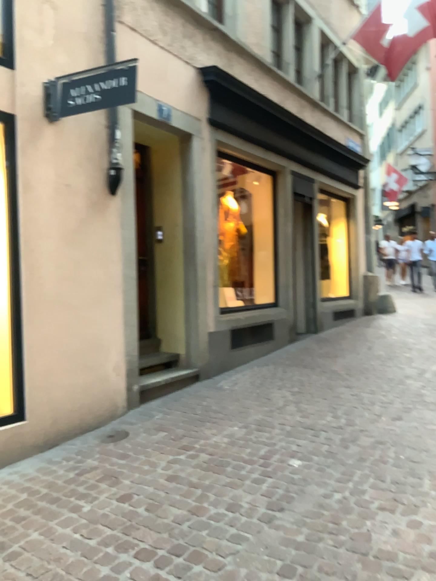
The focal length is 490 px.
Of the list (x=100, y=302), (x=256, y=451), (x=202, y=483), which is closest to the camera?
(x=202, y=483)

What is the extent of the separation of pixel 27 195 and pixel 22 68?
36.4 inches

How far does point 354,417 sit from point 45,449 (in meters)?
2.40

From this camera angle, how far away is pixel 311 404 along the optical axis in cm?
435

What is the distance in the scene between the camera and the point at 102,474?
312 centimetres

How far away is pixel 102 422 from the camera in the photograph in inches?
160

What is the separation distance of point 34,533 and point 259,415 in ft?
6.91

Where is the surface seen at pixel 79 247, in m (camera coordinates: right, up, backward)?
(-1.11, 0.30, -3.93)

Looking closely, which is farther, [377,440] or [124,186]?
[124,186]

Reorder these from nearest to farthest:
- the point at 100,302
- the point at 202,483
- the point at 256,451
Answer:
1. the point at 202,483
2. the point at 256,451
3. the point at 100,302

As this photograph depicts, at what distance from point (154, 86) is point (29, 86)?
1180 mm

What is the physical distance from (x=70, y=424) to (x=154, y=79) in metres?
3.05

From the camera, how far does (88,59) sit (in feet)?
13.3

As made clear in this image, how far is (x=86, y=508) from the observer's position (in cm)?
269

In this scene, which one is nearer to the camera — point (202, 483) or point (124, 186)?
point (202, 483)

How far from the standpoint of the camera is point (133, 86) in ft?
12.2

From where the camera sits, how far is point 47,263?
368cm

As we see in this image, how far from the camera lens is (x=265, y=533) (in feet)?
7.77

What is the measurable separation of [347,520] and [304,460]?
76 centimetres

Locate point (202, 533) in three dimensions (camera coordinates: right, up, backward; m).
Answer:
(-0.07, -1.22, -2.39)

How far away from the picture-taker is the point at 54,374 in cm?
369

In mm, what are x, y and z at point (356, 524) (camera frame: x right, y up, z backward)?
(681, -1173, -2385)
